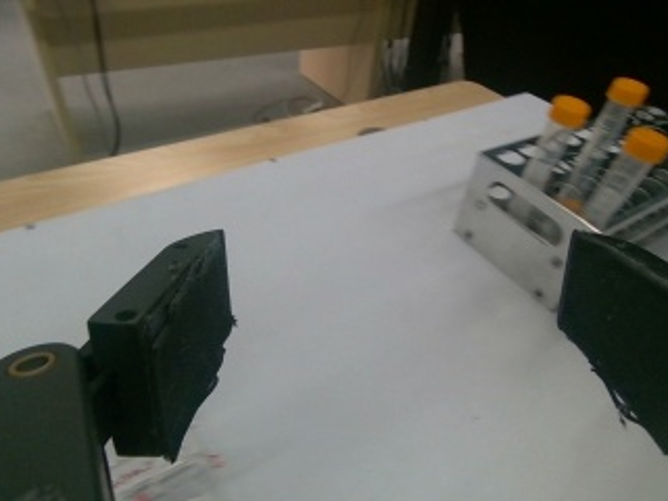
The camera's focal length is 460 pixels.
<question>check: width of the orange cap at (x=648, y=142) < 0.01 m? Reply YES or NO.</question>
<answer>NO.</answer>
